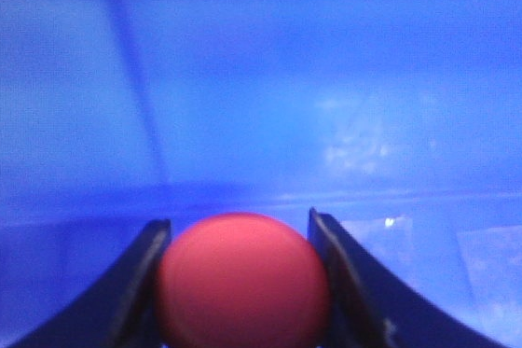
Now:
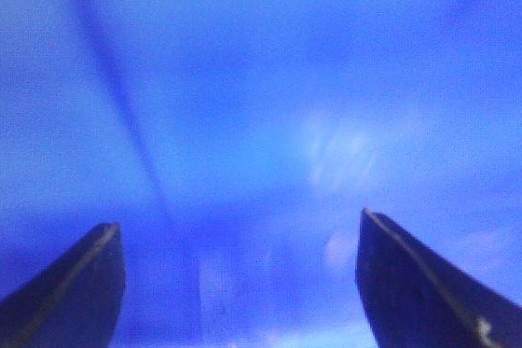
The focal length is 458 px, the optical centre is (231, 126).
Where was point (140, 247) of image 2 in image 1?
[123, 205]
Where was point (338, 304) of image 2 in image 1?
hidden
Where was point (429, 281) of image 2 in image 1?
on the gripper
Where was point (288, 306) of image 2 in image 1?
hidden
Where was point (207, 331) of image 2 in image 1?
hidden
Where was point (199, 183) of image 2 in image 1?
[209, 121]
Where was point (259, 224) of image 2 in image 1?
[272, 186]
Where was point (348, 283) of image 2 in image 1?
hidden
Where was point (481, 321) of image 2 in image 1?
on the gripper
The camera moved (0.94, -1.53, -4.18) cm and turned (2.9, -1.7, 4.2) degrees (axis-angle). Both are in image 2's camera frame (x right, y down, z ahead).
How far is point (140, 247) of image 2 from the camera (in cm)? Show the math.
In image 1: (123, 205)
Lens distortion: small
Without the rotation = (123, 205) rotated by (-2.9, 1.7, -4.2) degrees = (143, 236)
Shift in y = 236 - 247 = -11 px
Pixels from centre = 236 - 126 = 110 px
Depth = (focal length * move down - pixels from centre * move ahead) / shift = (458 * (-1.53) - 110 * (-4.18)) / (-11) = (-700.74 - (-459.8)) / (-11) = -240.94 / (-11) = 21.9 cm
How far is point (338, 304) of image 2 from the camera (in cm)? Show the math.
In image 1: hidden, so can't triangulate
Depth: about 21.3 cm
